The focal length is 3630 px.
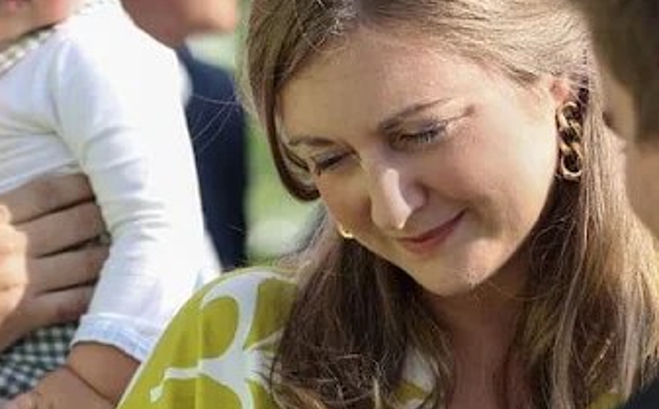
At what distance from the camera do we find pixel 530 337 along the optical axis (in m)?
4.91

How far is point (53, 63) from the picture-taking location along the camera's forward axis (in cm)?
590

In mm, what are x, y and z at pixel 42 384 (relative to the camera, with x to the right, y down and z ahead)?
(-450, 282, 5690)

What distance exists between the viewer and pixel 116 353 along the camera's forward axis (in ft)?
18.6

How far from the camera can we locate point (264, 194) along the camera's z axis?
12878 millimetres

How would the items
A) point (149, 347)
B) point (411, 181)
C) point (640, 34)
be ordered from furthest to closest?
point (149, 347)
point (411, 181)
point (640, 34)

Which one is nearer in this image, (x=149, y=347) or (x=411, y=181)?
(x=411, y=181)

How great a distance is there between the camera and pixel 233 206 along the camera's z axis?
731 centimetres

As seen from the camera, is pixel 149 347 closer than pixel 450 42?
No

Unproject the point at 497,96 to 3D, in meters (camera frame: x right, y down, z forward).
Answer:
(0.22, -0.14, 4.75)

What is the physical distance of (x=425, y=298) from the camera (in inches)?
198

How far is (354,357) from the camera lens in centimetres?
488

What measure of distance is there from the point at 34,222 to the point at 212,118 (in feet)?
4.29

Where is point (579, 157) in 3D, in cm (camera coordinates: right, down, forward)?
(34, -6, 492)

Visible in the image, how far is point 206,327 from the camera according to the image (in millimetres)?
4885

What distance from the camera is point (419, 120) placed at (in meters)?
4.65

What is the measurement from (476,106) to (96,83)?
4.13ft

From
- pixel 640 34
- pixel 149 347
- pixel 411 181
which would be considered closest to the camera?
pixel 640 34

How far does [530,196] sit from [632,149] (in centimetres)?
167

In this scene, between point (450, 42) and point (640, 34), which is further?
point (450, 42)

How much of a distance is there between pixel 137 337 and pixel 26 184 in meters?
0.41

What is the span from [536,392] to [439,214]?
0.32m

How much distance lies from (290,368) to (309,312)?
5.6 inches
